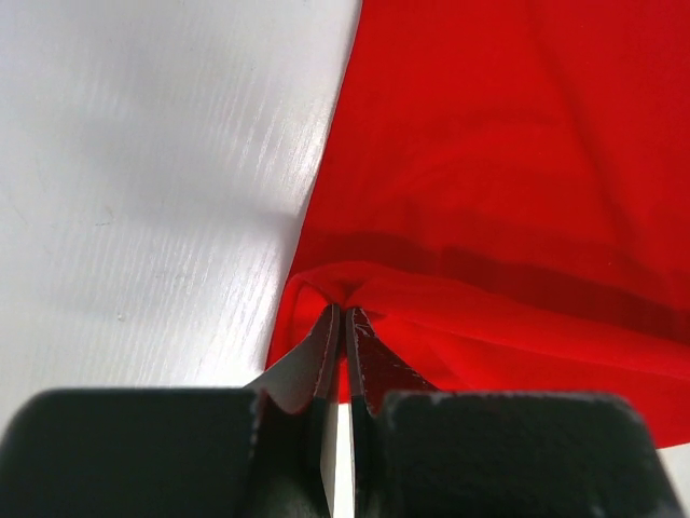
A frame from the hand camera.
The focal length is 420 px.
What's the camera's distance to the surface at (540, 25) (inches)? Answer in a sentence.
The surface at (540, 25) appears at a camera distance of 6.3 in.
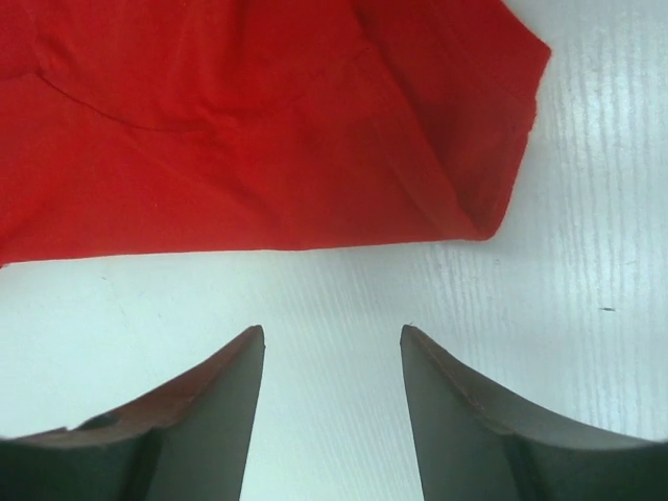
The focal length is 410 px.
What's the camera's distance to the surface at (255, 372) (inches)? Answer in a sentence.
The surface at (255, 372) appears at a camera distance of 4.9 in.
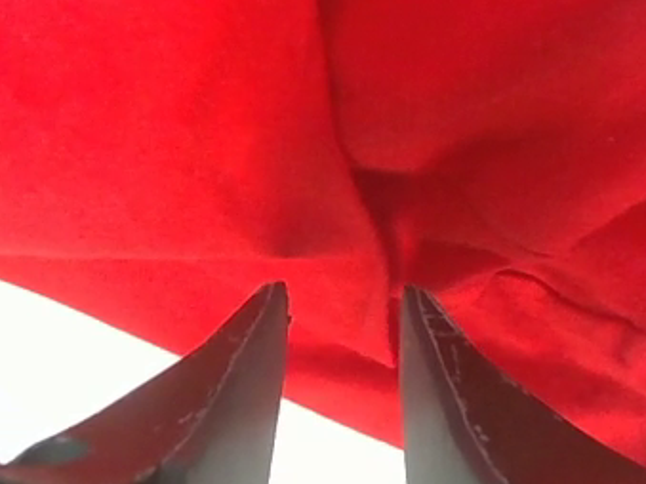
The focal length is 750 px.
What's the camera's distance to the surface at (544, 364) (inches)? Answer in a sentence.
The surface at (544, 364) appears at a camera distance of 7.1 in.
